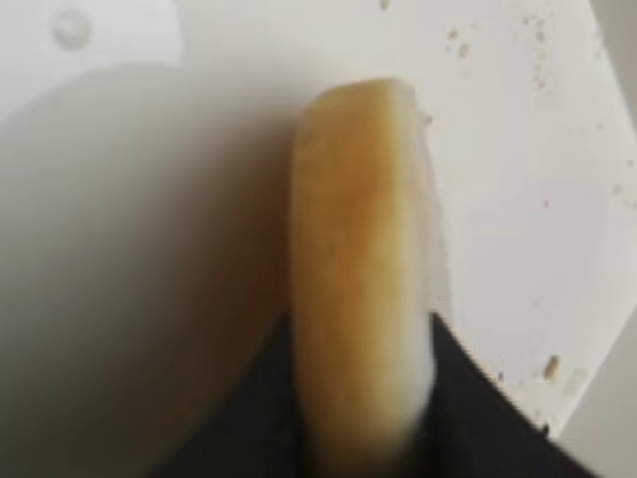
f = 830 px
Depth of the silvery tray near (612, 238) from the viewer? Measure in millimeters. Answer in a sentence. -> I'd estimate 235 mm.
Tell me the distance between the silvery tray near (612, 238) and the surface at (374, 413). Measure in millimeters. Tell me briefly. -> Roughly 163 mm.
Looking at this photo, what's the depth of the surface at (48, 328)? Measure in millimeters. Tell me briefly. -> Around 130 mm.
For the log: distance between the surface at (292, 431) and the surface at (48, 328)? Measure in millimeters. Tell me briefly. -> About 55 mm.
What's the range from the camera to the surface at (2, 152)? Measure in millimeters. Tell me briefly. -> About 120 mm.
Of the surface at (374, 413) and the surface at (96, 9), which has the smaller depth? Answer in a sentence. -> The closer one is the surface at (374, 413).
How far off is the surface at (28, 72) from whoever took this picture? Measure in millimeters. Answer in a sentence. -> That's 120 mm.
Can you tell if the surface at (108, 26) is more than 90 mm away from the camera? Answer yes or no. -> Yes.
